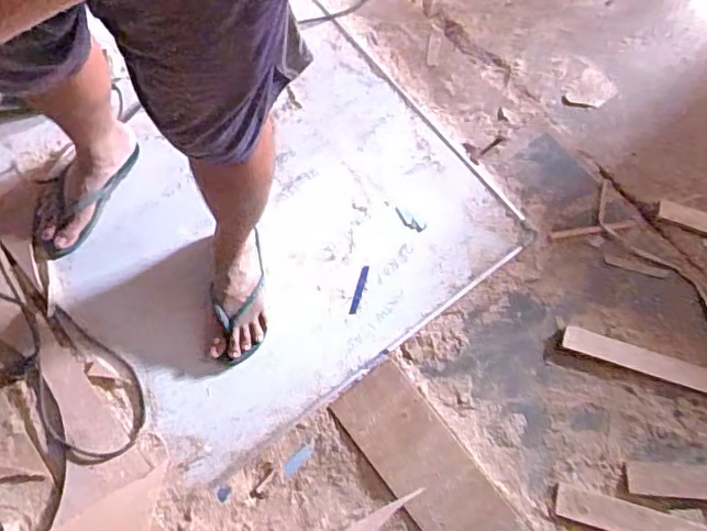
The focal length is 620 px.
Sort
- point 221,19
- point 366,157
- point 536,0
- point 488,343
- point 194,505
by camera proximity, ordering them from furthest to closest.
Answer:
point 536,0 > point 366,157 > point 488,343 > point 194,505 > point 221,19

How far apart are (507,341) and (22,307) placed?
2.706ft

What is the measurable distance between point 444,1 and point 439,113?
31.0 centimetres

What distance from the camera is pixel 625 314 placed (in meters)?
1.140

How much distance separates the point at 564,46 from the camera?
134.1 cm

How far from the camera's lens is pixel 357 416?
101.2cm

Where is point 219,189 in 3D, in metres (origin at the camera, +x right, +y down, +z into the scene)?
(-0.183, -0.104, 0.834)

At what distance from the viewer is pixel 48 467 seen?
92.9 centimetres

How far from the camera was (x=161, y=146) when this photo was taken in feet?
3.795

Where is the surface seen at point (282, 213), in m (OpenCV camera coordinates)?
(-0.132, -0.096, 1.138)

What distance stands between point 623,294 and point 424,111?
1.652 feet

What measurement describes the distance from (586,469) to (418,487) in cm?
26.4

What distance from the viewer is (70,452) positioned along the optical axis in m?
0.935

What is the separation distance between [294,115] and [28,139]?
51.0cm

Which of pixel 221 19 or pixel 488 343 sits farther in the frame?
pixel 488 343

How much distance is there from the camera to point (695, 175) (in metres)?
1.275

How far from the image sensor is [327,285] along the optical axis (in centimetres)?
109.9

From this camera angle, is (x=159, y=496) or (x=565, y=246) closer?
(x=159, y=496)

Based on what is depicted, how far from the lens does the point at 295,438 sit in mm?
1003

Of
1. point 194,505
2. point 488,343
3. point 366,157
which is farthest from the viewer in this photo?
point 366,157

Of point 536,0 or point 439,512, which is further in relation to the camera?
point 536,0

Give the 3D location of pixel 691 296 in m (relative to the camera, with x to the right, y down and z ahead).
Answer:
(0.586, 0.053, 1.127)

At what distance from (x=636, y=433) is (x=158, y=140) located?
3.183ft
